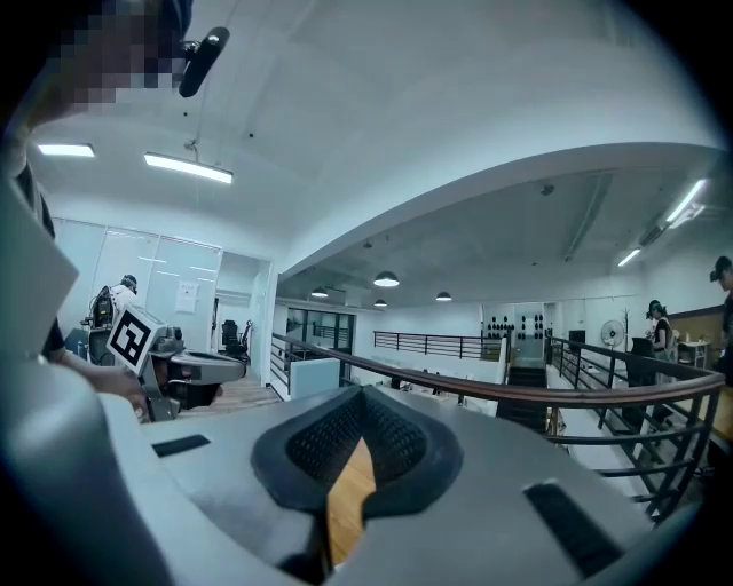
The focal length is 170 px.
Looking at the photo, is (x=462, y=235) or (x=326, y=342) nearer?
(x=462, y=235)

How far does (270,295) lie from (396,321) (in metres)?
5.774

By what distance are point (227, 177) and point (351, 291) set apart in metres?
4.737

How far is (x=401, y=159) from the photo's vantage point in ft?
3.944

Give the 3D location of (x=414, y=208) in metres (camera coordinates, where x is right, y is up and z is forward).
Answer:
(0.358, 0.678, 1.180)

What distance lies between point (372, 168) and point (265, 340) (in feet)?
9.977

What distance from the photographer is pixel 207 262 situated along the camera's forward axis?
2158mm

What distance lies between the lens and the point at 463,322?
572.3 cm

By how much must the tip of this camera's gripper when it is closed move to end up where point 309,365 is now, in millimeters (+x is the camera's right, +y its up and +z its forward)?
(-241, -240, 611)

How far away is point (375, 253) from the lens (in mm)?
4835

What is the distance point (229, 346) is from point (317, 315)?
3263mm

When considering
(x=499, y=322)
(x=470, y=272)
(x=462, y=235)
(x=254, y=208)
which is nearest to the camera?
(x=254, y=208)

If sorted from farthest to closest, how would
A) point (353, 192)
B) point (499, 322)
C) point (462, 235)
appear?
point (499, 322), point (462, 235), point (353, 192)

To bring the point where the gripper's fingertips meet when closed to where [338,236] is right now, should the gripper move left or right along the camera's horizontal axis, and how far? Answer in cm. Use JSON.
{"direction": "left", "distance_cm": 27.8}

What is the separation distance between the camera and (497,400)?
2.046ft

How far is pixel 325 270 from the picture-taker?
599.1 centimetres

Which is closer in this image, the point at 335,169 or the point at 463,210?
the point at 335,169

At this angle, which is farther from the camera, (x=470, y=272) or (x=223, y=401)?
(x=470, y=272)

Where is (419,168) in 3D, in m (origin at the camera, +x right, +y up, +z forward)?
(0.392, 0.957, 1.058)

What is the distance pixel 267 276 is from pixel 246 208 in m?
1.300

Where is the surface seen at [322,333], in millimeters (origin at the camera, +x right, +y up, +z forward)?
(-1720, -1350, 6632)

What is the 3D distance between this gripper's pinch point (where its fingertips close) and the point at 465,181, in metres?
1.224

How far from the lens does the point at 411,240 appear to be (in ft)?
13.253

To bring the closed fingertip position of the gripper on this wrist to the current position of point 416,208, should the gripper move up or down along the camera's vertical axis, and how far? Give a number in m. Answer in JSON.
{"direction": "up", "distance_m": 0.727}

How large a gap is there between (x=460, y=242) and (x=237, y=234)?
476.7 cm

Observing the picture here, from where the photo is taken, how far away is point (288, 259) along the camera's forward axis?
9.381 feet

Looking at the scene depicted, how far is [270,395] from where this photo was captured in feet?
7.948
